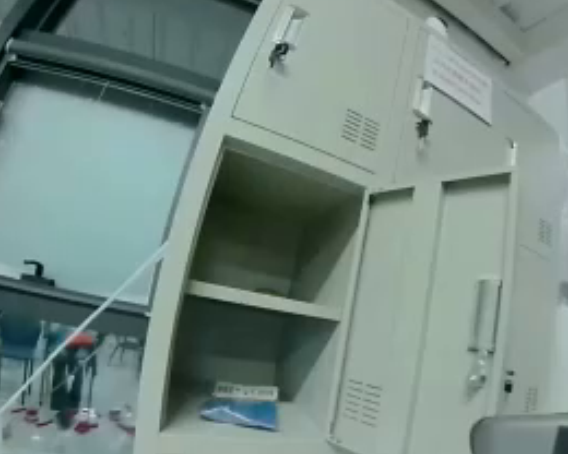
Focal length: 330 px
(1) Which is closer: the spot at 483,147, the spot at 481,448?
Solution: The spot at 481,448.
(2) Which is closer: the spot at 494,319, the spot at 405,306?
Solution: The spot at 494,319.
(3) Which is closer: the spot at 195,341, the spot at 123,199?
Solution: The spot at 195,341.
(4) Quick one: depth of the spot at 269,40? Round it.
Solution: 22 inches.
(5) What is the direct line distance between the spot at 405,306 and the spot at 483,147? Round it.
Solution: 20 inches.
